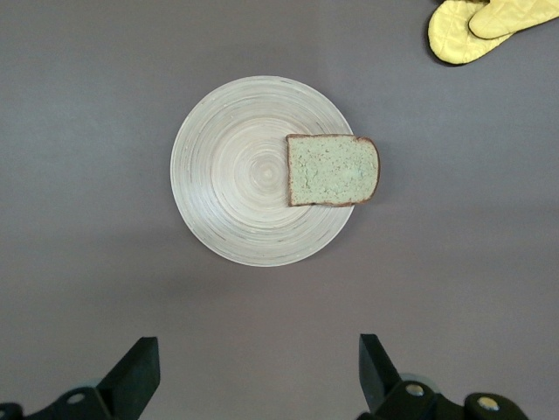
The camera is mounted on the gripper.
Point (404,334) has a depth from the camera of 60.4 centimetres.
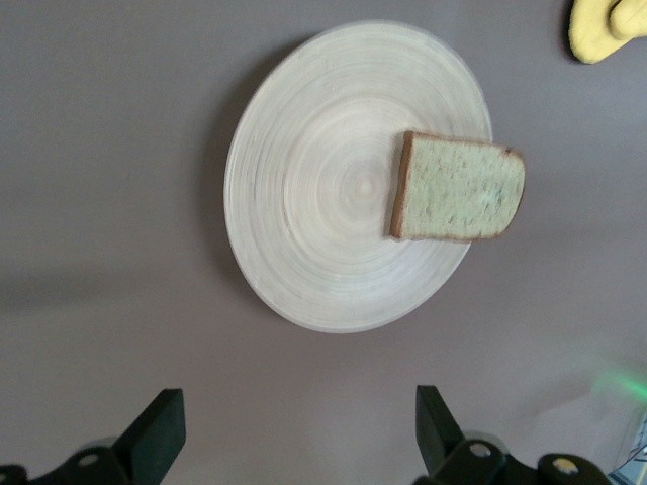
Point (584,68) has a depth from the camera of 50.9 centimetres.
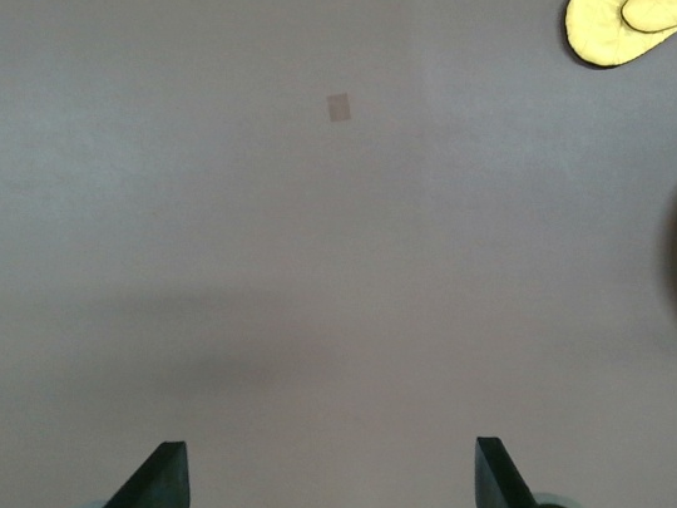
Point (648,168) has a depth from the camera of 54.9 centimetres.
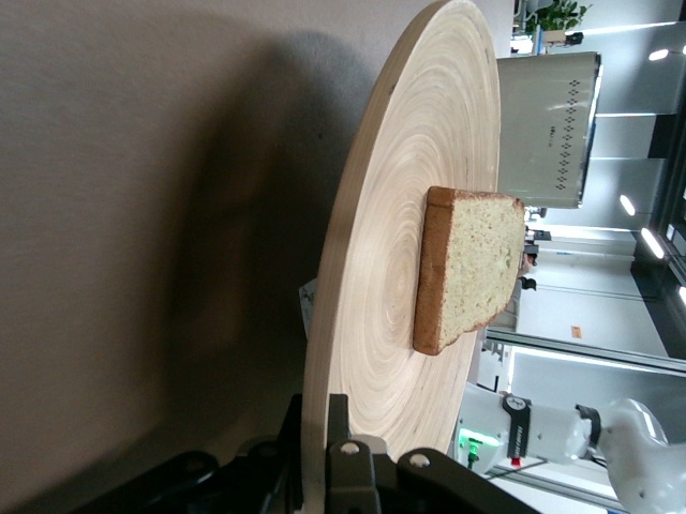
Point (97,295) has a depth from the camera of 10.7 centimetres.
